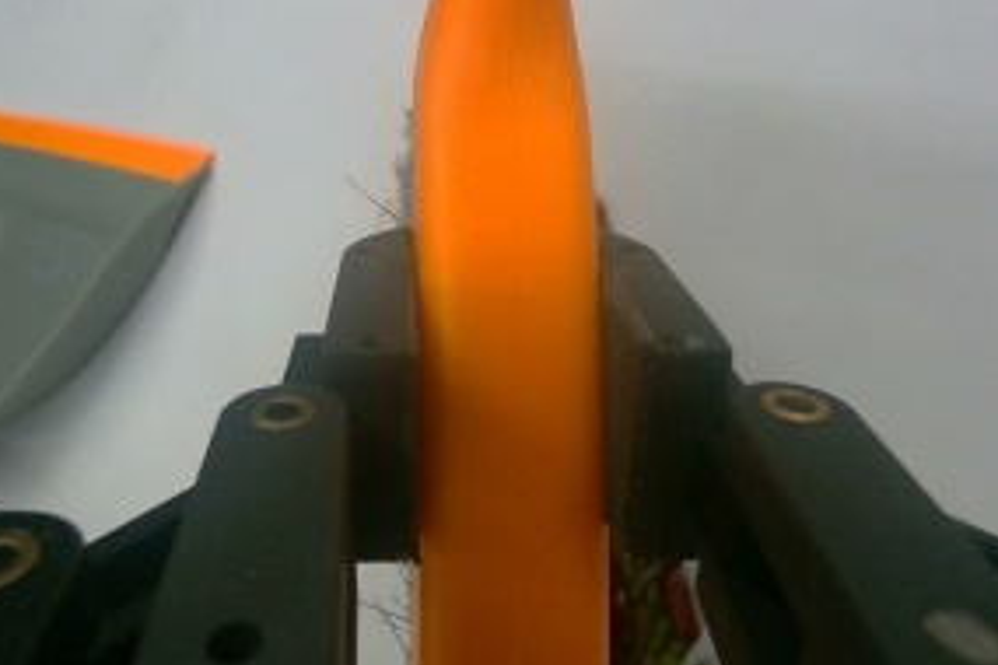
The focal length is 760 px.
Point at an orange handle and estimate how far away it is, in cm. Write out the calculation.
Position in the image: (513, 586)
Edges: (421, 301), (597, 301)
Apparent size = 597 − 421 = 176 px
Physical size ≈ 2.0 cm
Depth = focal length × physical size ÷ apparent size = 760 × 2.0 ÷ 176 = 8.6 cm
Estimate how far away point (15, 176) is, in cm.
32.6
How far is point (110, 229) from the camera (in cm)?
28.6
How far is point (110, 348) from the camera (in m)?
0.27
